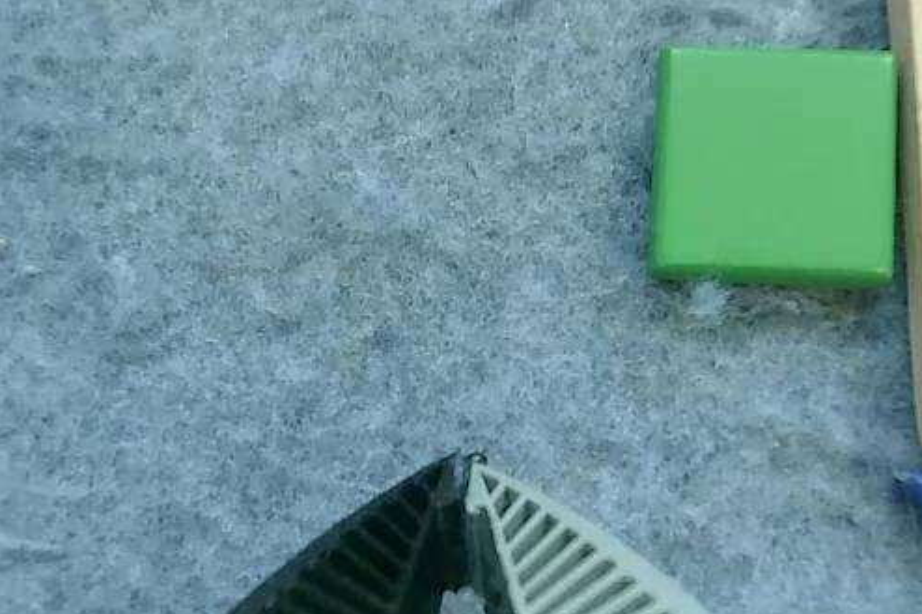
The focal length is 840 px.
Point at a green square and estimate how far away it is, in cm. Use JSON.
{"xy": [775, 161], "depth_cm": 12.4}
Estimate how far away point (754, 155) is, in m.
0.124
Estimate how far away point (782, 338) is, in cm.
13.0
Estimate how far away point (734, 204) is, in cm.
12.4
